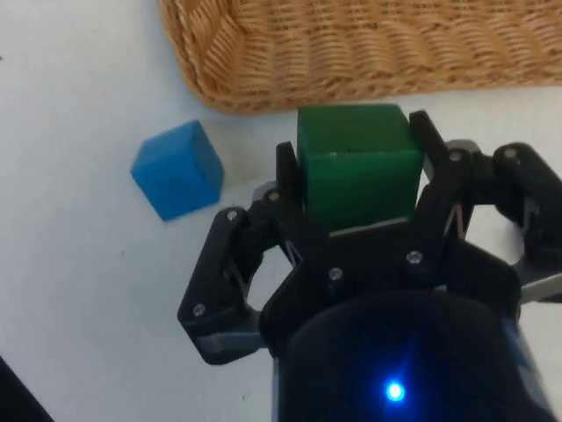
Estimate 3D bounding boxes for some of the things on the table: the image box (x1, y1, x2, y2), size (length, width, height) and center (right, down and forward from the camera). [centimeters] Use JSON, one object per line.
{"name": "blue cube", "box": [131, 120, 224, 221], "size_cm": [5.1, 5.0, 5.1], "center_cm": [-7.6, -3.4, 41.0]}

